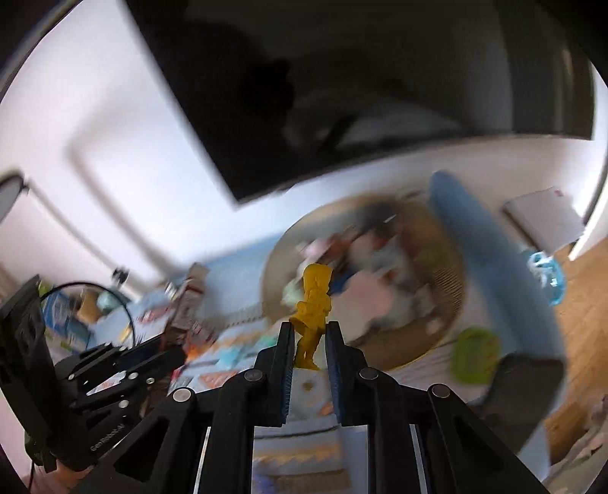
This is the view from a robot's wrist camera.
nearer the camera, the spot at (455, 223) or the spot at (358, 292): The spot at (358, 292)
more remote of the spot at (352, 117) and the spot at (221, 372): The spot at (221, 372)
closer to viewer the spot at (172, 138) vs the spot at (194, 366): The spot at (172, 138)
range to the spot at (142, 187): 32.9 centimetres
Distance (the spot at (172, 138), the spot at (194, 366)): 37.9 centimetres
